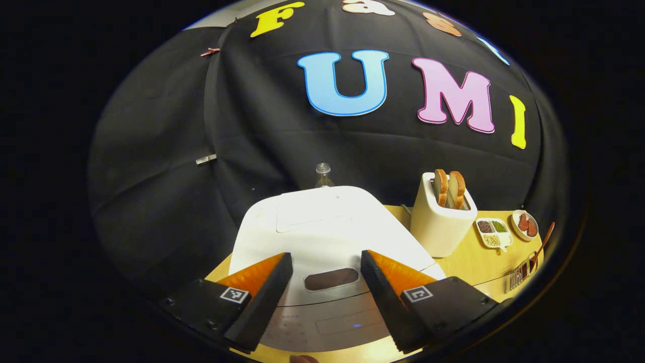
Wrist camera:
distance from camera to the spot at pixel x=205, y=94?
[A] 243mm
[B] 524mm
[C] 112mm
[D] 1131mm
B
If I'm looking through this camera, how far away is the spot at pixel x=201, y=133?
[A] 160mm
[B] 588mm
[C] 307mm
B
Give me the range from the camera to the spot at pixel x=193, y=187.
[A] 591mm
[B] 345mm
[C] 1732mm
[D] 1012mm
A
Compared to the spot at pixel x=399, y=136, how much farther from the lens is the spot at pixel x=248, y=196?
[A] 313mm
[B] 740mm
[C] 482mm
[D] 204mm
A
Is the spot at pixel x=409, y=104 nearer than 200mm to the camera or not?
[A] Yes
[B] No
B
